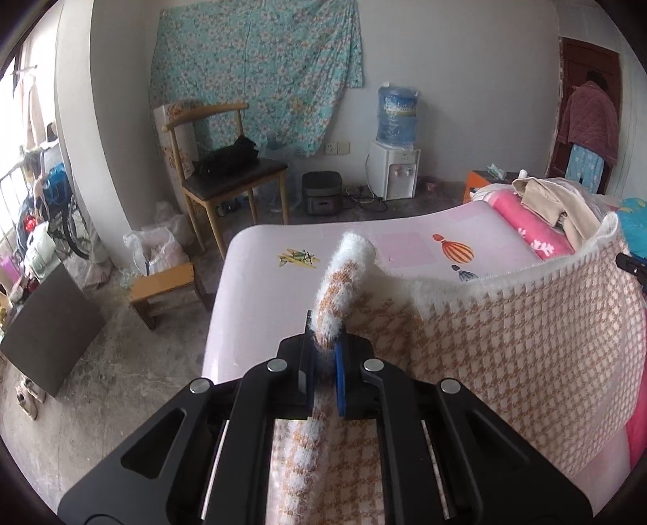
Q1. Quick one: depth of pixel x=466, y=257, in cm? A rough figure will do.
A1. 41

Q2. Pixel x=288, y=104 is how far from the camera, in cm? A rough figure will do.
A2. 131

Q3. Estimate depth: pixel x=135, y=324. Report lengths in cm. A rough figure will do.
A3. 84

Q4. Is pixel x=453, y=85 out past 100 cm from the camera? (yes/no)
A4. yes

